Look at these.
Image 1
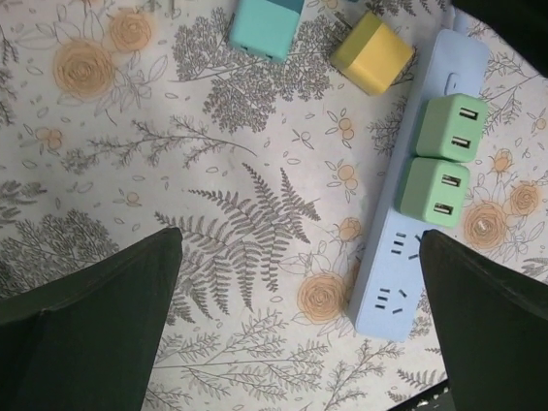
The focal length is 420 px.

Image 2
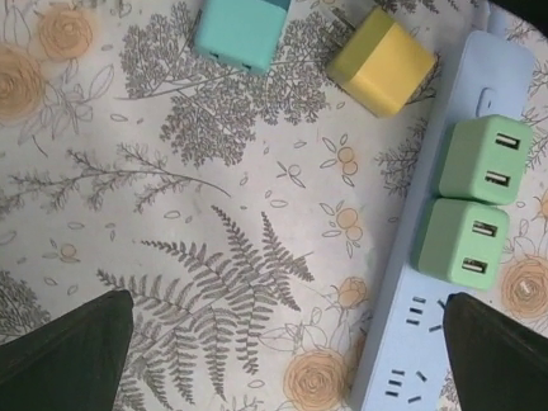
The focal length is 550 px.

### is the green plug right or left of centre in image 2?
Right

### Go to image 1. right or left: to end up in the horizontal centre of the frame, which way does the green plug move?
Left

